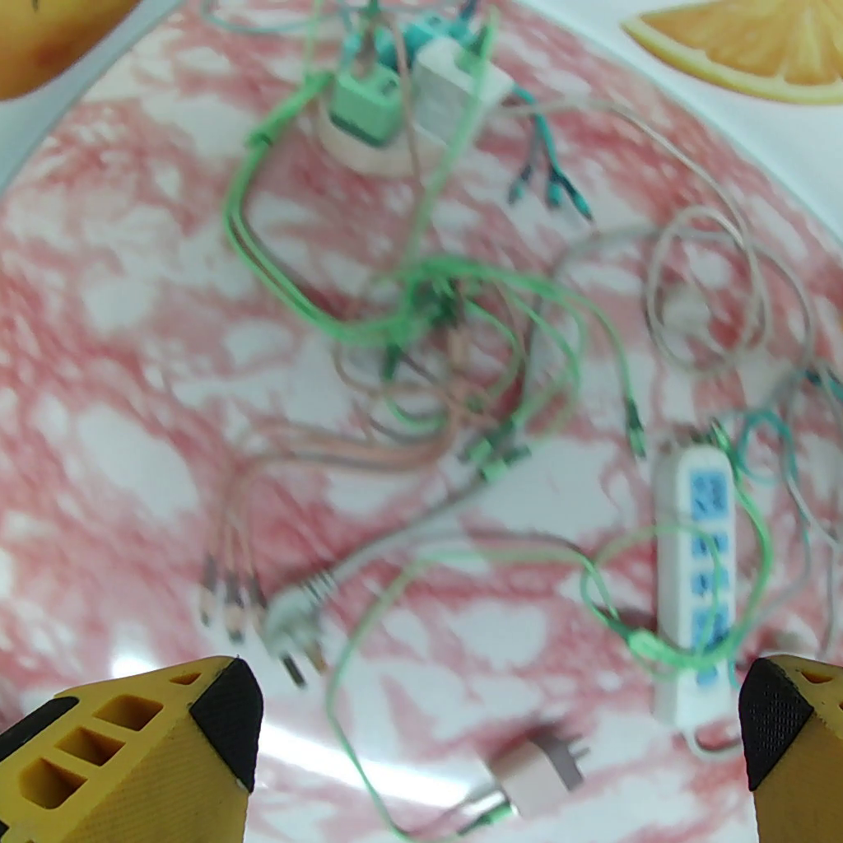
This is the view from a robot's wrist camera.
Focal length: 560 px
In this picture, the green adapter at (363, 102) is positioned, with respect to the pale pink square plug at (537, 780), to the left.
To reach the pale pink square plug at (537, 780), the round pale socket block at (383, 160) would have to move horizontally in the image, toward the right.
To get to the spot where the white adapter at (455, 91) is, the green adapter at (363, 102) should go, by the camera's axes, 5 centimeters right, 1 centimeter up and 1 centimeter forward.
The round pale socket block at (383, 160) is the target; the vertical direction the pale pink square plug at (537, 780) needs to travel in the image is up.
